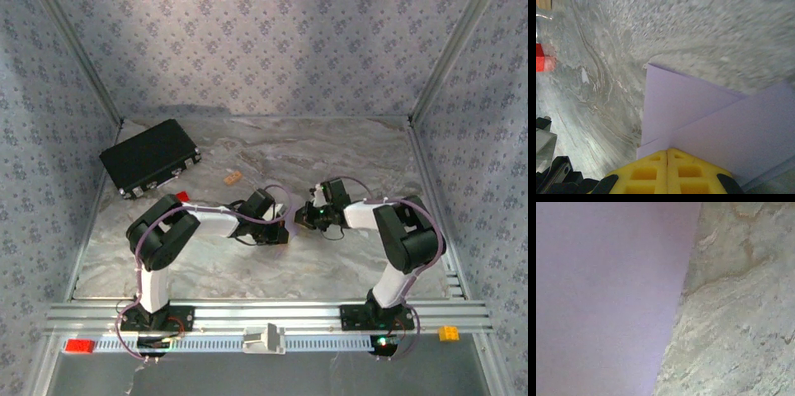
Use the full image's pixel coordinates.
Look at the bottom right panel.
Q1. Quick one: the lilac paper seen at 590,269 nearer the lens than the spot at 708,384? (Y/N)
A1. Y

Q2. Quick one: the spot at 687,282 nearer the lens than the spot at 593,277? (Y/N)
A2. N

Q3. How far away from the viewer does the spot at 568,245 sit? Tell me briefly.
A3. I'd estimate 0.07m.

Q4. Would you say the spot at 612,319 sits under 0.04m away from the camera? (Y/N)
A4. N

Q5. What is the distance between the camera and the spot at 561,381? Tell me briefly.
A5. Maybe 0.07m.

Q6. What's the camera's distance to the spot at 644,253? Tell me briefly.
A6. Roughly 0.08m.

